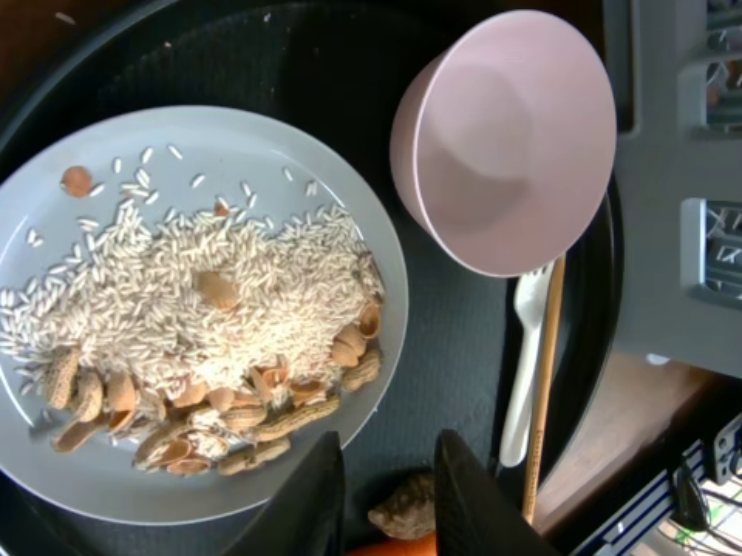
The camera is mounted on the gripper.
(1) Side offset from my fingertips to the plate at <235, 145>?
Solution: Best guess: 0.067 m left.
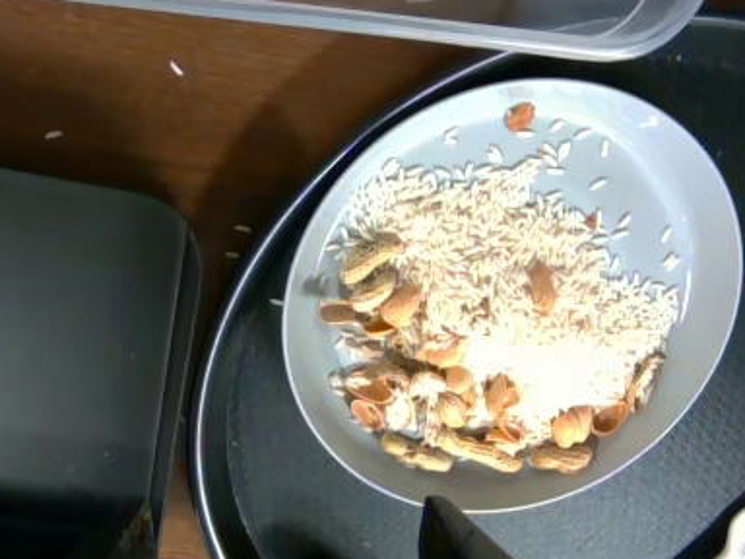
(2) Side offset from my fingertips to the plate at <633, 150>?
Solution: Best guess: 0.132 m right.
